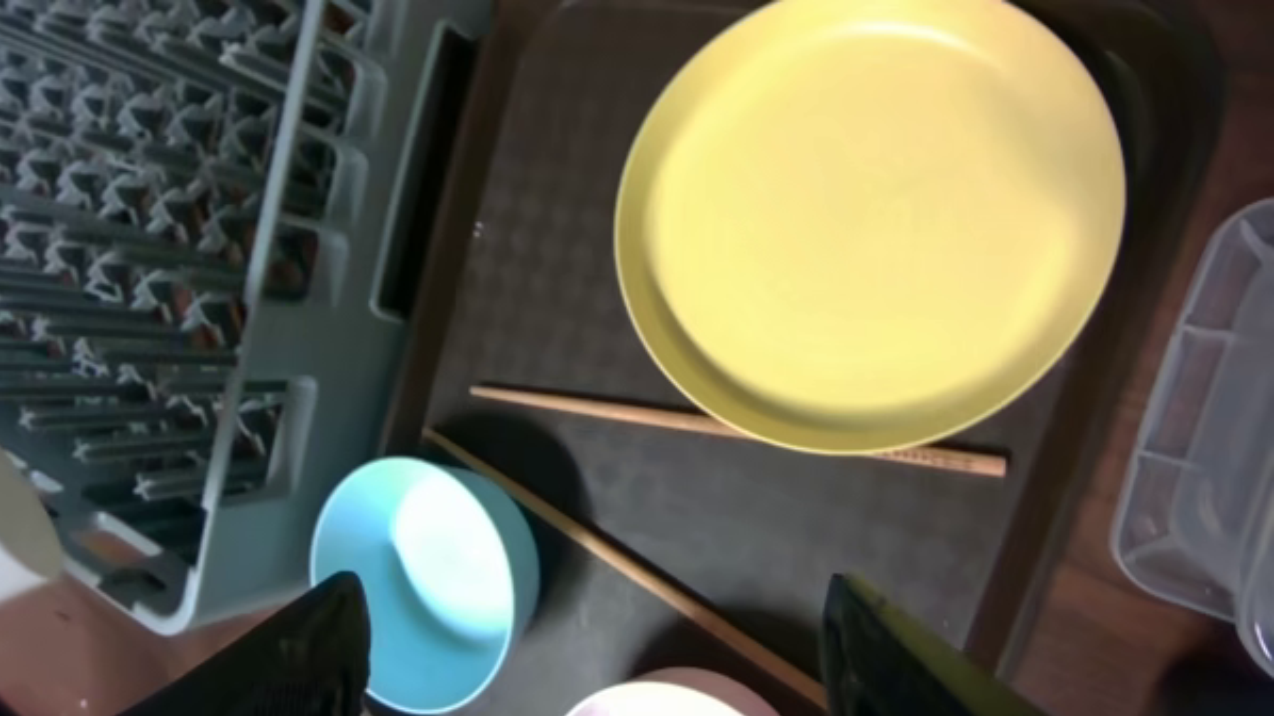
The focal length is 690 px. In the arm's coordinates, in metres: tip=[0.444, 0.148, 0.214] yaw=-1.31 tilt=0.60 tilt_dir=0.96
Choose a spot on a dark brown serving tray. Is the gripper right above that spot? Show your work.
Dark brown serving tray: at (750, 518)
Spot straight below the gripper: (798, 472)
Gap right in the picture ≈ -0.020 m
Gap up in the picture ≈ -0.022 m
Picture right, in the arm's axes = (cos(yaw), sin(yaw)) = (cos(-1.31), sin(-1.31)) = (0.258, -0.966)
Picture up, in the arm's axes = (-sin(yaw), cos(yaw)) = (0.966, 0.258)
Move = gap right × picture right + gap up × picture up = -0.020 × (0.258, -0.966) + (-0.022) × (0.966, 0.258) = (-0.026, 0.014) m
Goal = tip + move = (0.444, 0.148) + (-0.026, 0.014) = (0.418, 0.162) m
Length of the move = √((-0.026)² + 0.014²) = 0.030 m
Lined up (within 0.02 m)? 0.030 ≥ 0.02, so no
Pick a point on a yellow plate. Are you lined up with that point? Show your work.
Yellow plate: at (870, 205)
Spot straight below the gripper: (798, 472)
Gap right in the picture ≈ 0.029 m
Gap up in the picture ≈ 0.110 m
Picture right, in the arm's axes = (cos(yaw), sin(yaw)) = (cos(-1.31), sin(-1.31)) = (0.258, -0.966)
Picture up, in the arm's axes = (-sin(yaw), cos(yaw)) = (0.966, 0.258)
Move = gap right × picture right + gap up × picture up = 0.029 × (0.258, -0.966) + 0.110 × (0.966, 0.258) = (0.114, 0.000) m
Goal = tip + move = (0.444, 0.148) + (0.114, 0.000) = (0.558, 0.148) m
Length of the move = √(0.114² + 0.000²) = 0.114 m
Lined up (within 0.02 m)? 0.114 ≥ 0.02, so no
